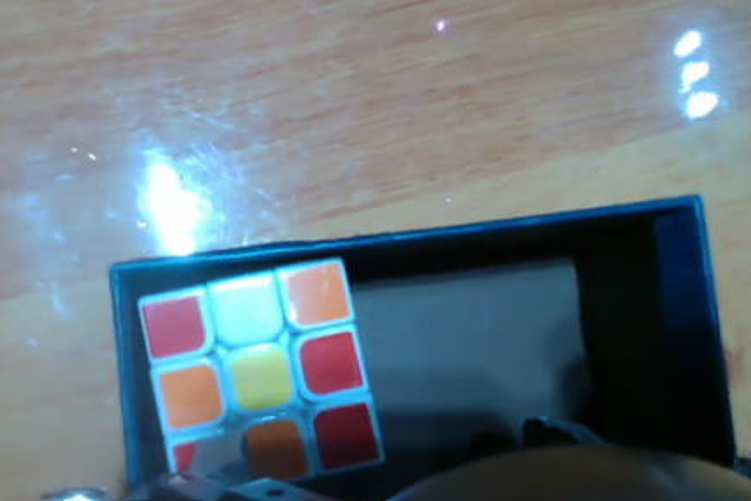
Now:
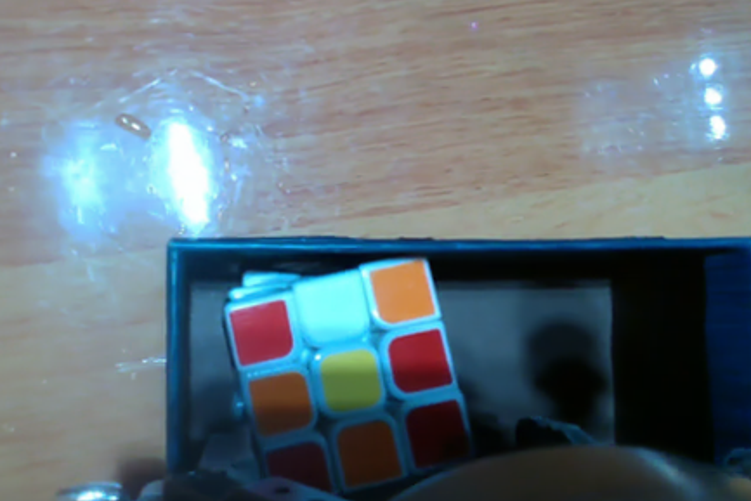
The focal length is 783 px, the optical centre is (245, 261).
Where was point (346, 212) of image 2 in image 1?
[304, 216]
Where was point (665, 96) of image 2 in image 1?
[610, 66]
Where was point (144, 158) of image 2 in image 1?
[99, 184]
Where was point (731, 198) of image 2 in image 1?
[690, 160]
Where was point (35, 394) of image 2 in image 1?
[12, 429]
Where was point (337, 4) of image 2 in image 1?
[273, 14]
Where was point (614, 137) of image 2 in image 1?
[564, 113]
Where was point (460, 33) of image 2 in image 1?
[398, 29]
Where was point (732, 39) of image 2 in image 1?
[671, 2]
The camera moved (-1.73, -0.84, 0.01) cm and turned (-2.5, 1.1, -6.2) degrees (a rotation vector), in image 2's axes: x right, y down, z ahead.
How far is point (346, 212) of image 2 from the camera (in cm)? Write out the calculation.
In image 1: (304, 216)
Lens distortion: small
Corrected for the turn = (304, 216) rotated by (2.5, -1.1, 6.2) degrees = (295, 188)
Disparity in x = 295 - 346 = -51 px
Pixels from centre = 295 - 245 = 50 px
Depth = (focal length × move right - pixels from centre × move ahead) / disparity = (783 × (-1.73) - 50 × 0.01) / (-51) = (-1354.59 - 0.5) / (-51) = -1355.09 / (-51) = 26.6 cm
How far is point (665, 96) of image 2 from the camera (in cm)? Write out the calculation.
In image 1: (610, 66)
Lens distortion: small
Corrected for the turn = (610, 66) rotated by (2.5, -1.1, 6.2) degrees = (616, 71)
Disparity in x = 616 - 665 = -49 px
Pixels from centre = 616 - 245 = 371 px
Depth = (focal length × move right - pixels from centre × move ahead) / disparity = (783 × (-1.73) - 371 × 0.01) / (-49) = (-1354.59 - 3.71) / (-49) = -1358.3 / (-49) = 27.7 cm
